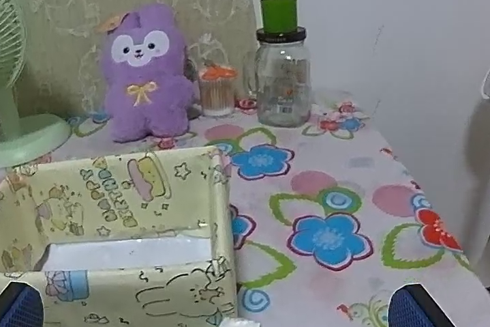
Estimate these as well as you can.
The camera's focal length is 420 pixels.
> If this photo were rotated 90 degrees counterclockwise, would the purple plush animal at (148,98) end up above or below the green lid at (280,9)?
below
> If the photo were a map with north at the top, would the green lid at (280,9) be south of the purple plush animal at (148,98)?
no
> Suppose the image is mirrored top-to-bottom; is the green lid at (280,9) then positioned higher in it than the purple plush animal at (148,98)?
no
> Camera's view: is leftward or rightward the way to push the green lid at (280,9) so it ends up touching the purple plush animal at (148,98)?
leftward
